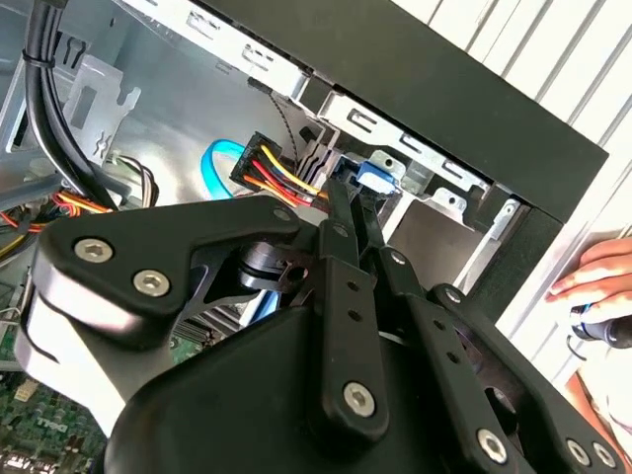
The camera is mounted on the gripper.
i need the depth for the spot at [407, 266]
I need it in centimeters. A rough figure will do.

13 centimeters.

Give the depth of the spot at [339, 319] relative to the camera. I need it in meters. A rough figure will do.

0.08 meters.

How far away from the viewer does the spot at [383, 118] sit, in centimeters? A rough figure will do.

16 centimeters.

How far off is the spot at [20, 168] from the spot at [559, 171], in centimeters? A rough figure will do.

29 centimeters.

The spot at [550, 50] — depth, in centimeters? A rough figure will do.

33 centimeters.

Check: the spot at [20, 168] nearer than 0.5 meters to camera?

Yes.

